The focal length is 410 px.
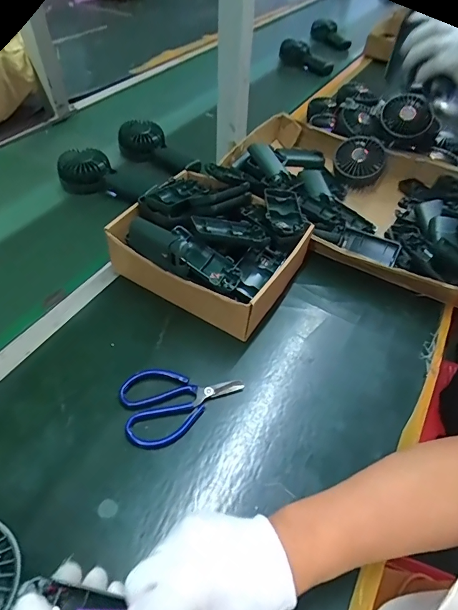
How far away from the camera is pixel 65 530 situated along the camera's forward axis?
0.34m

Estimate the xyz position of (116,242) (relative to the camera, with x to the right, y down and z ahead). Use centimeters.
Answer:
(-13.5, -7.5, 48.7)

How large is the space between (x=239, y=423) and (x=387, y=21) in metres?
1.36

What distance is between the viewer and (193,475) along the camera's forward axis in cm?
38.4

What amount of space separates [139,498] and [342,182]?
0.58 meters

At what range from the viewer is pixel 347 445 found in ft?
1.36

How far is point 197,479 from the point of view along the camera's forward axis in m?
0.38

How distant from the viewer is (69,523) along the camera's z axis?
1.141 feet

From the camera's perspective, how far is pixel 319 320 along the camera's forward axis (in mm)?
516

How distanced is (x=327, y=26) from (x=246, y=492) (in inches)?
57.61

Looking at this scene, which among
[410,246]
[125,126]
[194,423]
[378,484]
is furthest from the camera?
[125,126]

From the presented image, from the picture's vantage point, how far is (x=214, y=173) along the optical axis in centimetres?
56.5

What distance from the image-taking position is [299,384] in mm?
456

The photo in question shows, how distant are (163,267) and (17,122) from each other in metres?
0.65

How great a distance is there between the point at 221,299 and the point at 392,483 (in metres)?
0.24

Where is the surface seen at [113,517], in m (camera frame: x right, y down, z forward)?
(-0.101, 0.185, 0.355)

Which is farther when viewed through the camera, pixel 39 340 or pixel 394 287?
pixel 394 287

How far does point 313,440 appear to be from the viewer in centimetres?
41.4

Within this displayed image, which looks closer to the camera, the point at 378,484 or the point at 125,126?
the point at 378,484

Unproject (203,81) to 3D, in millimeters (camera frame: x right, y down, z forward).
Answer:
(-61, -524, 952)

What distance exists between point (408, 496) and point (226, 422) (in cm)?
17.7

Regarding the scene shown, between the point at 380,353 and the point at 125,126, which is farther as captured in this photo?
the point at 125,126

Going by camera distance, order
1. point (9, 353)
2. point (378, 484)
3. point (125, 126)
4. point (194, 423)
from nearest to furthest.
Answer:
point (378, 484), point (194, 423), point (9, 353), point (125, 126)
